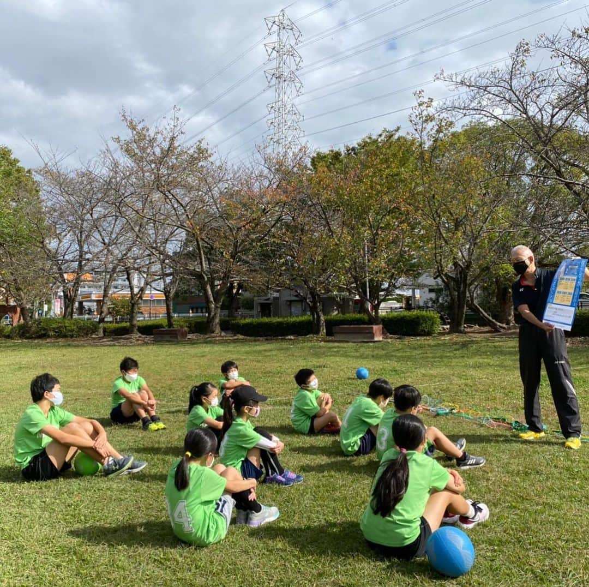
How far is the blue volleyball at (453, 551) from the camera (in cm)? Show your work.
Opposite edges: (450, 526), (450, 577)
Physical size ≈ 27.6 cm
Size in pixels = 577 − 526 = 51 px
Focal length ≈ 520 px
Distance = focal length × physical size ÷ size in pixels = 520 × 27.6 ÷ 51 = 281.4 cm
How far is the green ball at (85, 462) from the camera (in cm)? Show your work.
Opposite edges: (73, 466), (102, 466)
Physical size ≈ 26.4 cm
Size in pixels = 102 − 73 = 29 px
Distance = focal length × physical size ÷ size in pixels = 520 × 26.4 ÷ 29 = 473.4 cm
